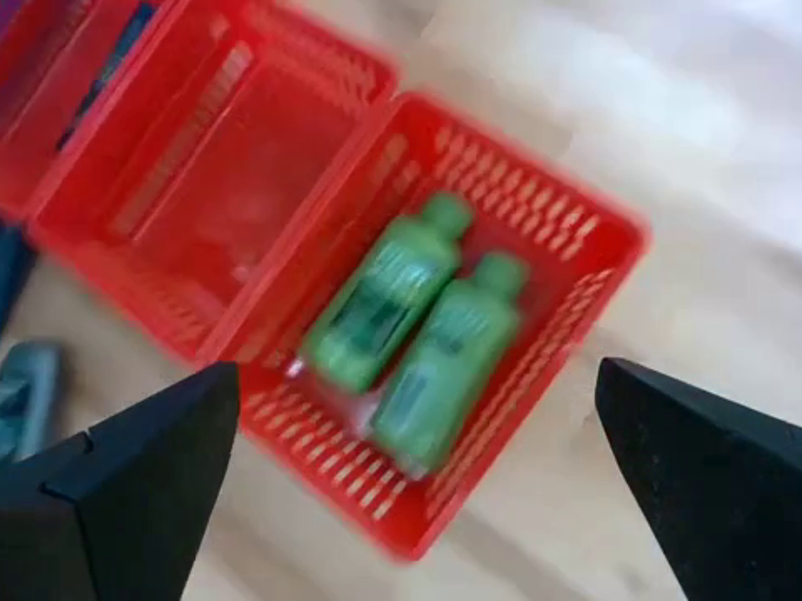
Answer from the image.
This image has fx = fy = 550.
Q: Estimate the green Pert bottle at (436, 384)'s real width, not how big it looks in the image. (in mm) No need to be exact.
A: 35 mm
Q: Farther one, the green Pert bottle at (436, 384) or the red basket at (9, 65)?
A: The red basket
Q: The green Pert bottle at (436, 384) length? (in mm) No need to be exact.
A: 101 mm
